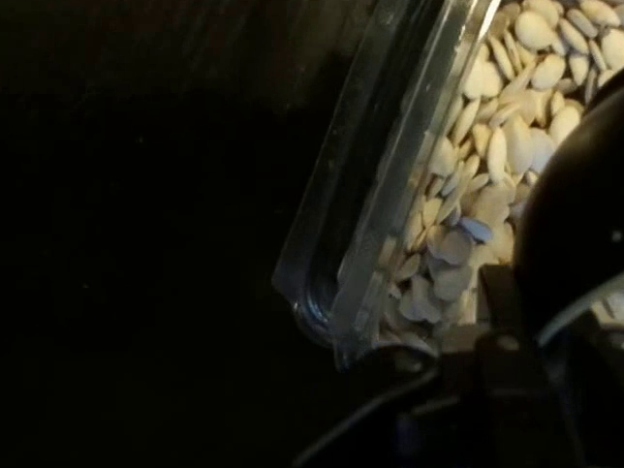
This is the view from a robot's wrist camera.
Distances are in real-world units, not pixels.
The direct distance between the spot at pixel (473, 92) and the spot at pixel (454, 18) works out to 3 centimetres.
Measured in 3D, the distance from the spot at pixel (149, 77) to the spot at pixel (413, 260) is 11 centimetres.
Out of the spot at pixel (183, 100) and the spot at pixel (454, 18), closest to the camera is the spot at pixel (454, 18).
Relative to the camera, the spot at pixel (413, 260) sits at a depth of 26 centimetres.
Between the spot at pixel (149, 77) and the spot at pixel (302, 438), the nearer to the camera turns out to be the spot at pixel (302, 438).
The spot at pixel (473, 92) appears at a camera distance of 24 centimetres.
From the spot at pixel (313, 276) to the spot at pixel (183, 100) it is 8 centimetres.
Along the camera's viewing axis, the spot at pixel (313, 276) is 28 centimetres out.
